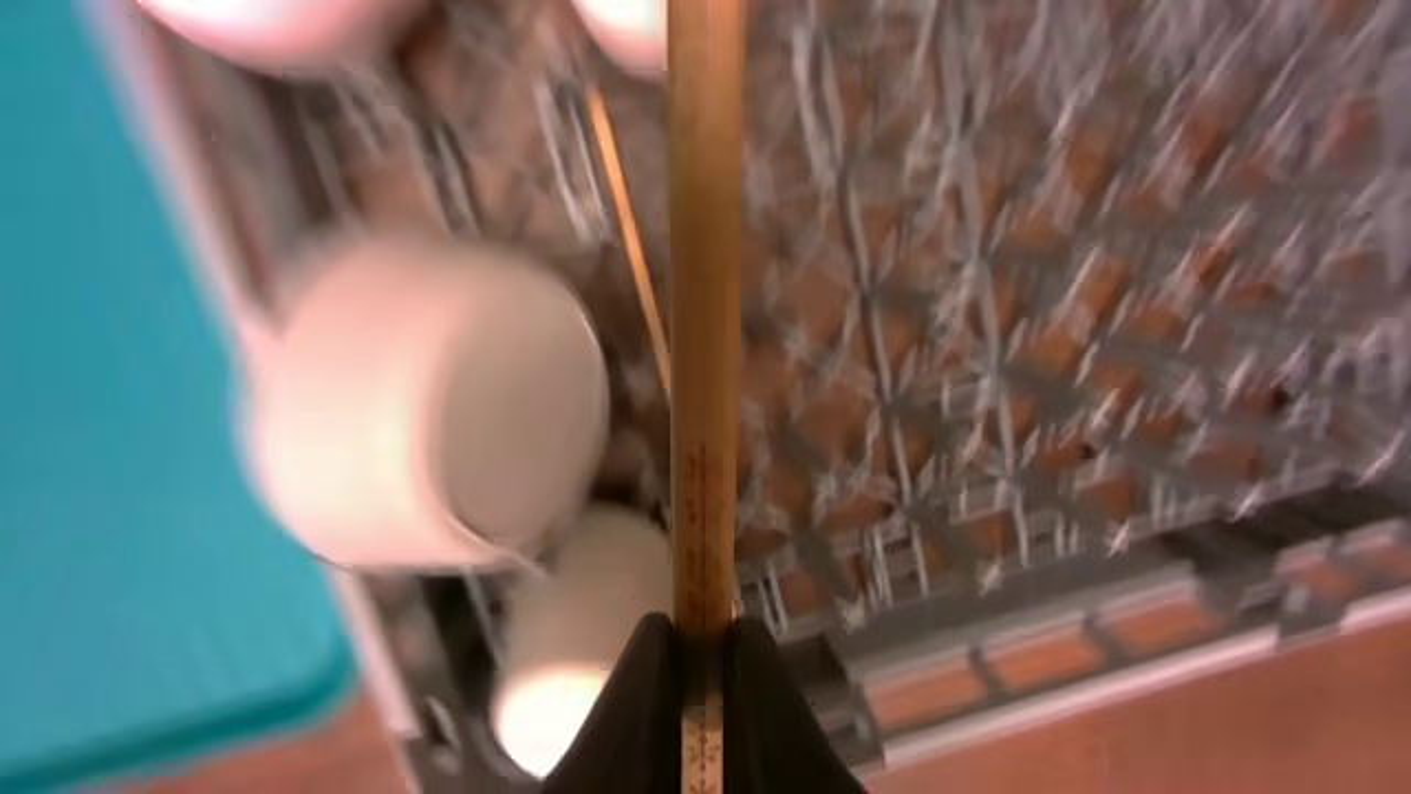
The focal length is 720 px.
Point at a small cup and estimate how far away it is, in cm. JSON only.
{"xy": [424, 422], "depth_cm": 18.7}
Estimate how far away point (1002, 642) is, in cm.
30.2
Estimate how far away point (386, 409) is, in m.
0.184
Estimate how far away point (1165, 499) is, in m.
0.346
